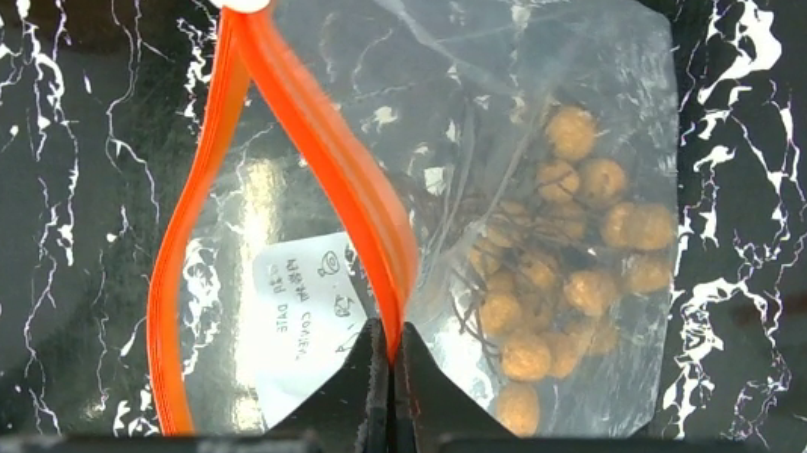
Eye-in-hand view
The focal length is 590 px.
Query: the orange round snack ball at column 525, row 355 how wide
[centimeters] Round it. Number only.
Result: 3
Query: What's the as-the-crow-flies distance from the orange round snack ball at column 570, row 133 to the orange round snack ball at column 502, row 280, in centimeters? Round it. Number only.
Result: 9
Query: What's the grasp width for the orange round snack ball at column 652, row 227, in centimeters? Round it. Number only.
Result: 3
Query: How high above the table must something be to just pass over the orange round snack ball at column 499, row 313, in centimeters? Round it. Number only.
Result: 2
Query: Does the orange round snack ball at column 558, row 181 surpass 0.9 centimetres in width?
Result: Yes
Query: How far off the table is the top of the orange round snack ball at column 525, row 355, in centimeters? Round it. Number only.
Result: 2
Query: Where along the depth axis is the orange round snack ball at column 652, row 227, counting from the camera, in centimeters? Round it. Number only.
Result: 33
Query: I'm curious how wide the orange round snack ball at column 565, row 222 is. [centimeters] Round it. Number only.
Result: 3
